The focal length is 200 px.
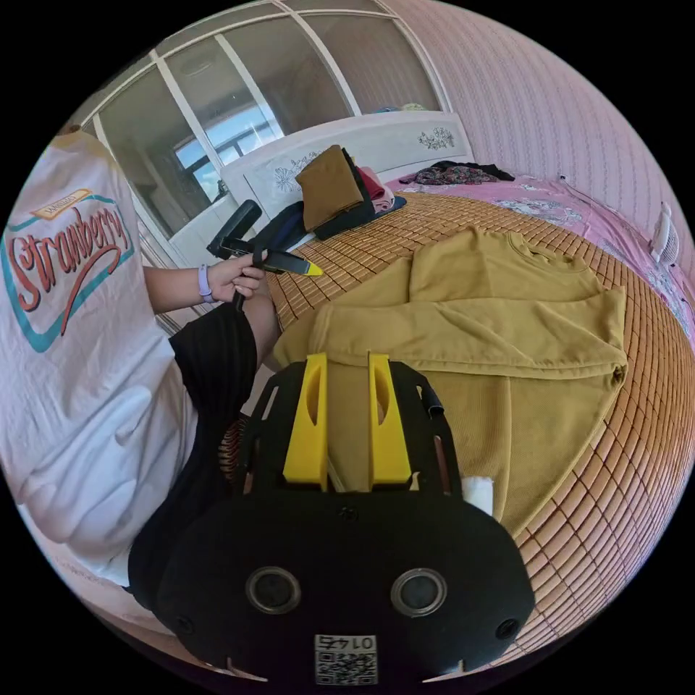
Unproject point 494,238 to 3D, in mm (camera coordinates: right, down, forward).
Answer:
(340, -271, 354)

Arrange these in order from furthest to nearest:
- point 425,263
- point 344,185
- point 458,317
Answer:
point 344,185
point 425,263
point 458,317

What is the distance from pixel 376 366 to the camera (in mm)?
104

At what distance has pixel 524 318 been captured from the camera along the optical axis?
0.225m

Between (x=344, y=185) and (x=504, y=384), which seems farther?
(x=344, y=185)

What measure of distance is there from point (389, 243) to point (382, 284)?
0.195 m

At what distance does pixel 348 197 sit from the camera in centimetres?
51.9

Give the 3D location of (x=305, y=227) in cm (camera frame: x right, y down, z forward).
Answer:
(-15.0, -44.3, 61.9)

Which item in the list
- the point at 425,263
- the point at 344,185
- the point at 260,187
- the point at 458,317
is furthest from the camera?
the point at 260,187

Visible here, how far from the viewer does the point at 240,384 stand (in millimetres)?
367

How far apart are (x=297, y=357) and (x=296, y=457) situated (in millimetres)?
281

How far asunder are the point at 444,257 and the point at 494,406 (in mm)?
318

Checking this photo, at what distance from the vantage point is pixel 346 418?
23.8 centimetres

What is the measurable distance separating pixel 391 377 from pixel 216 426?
33.4 centimetres

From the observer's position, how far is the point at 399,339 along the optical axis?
10.80 inches

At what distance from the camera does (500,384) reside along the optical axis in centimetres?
18.7

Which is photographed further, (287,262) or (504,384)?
(287,262)

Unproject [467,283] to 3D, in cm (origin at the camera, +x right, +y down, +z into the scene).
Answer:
(20.4, -12.3, 30.4)

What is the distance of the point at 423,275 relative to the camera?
345 mm

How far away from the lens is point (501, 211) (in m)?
0.439

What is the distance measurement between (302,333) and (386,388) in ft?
0.971

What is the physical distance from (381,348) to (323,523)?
9.64 inches

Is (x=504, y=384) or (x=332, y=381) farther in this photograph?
(x=332, y=381)
